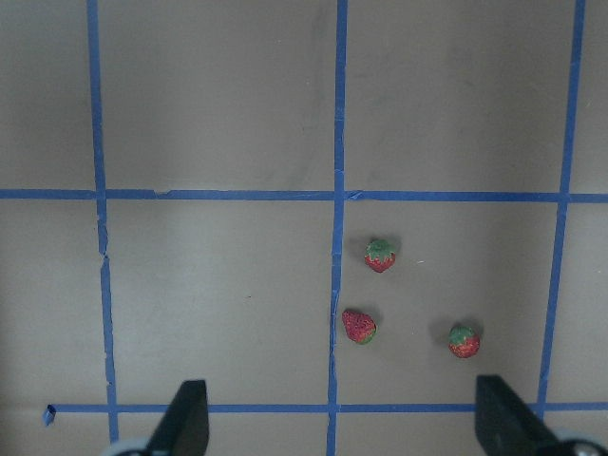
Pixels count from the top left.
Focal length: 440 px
- distance camera to pixel x=456, y=406: 490 mm
- pixel x=576, y=208 depth value: 461 mm
- camera-to-pixel x=462, y=42 distance: 436 mm
- camera-to-pixel x=311, y=258 distance: 464 mm
